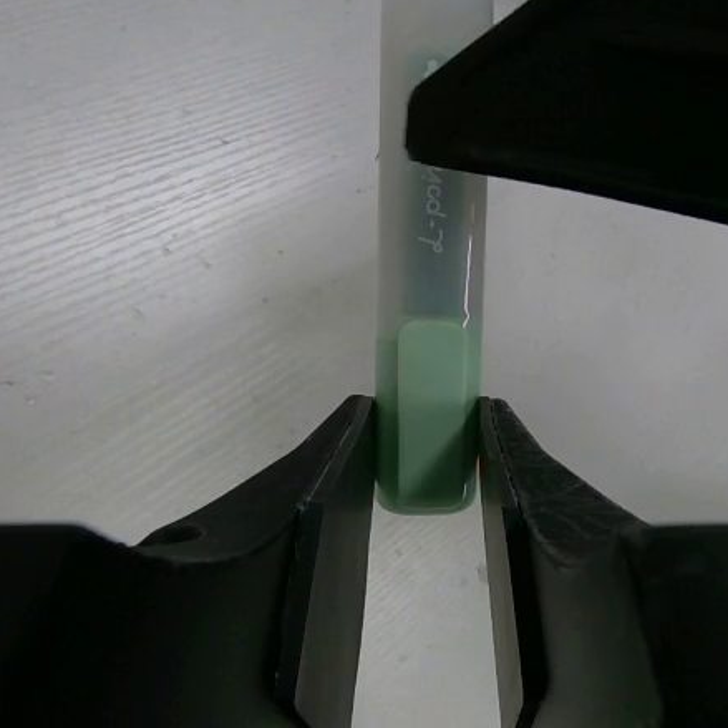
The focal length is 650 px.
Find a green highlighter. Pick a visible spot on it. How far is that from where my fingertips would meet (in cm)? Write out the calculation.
Where the fingertips would meet: pixel (426, 410), depth ≈ 14.9 cm
Green highlighter: pixel (435, 5), depth ≈ 13.1 cm
Forward = object depth - fingertip depth = 13.1 - 14.9 = -1.8 cm
Right of the fingertips ≈ 0.2 cm
Down from the fingertips ≈ -8.4 cm
Distance = sqrt(forward^2 + right^2 + down^2) = sqrt((-1.8)^2 + 0.2^2 + (-8.4)^2) = 8.6 cm
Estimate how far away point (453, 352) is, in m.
0.138
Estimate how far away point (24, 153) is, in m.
0.214
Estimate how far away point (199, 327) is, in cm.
23.5
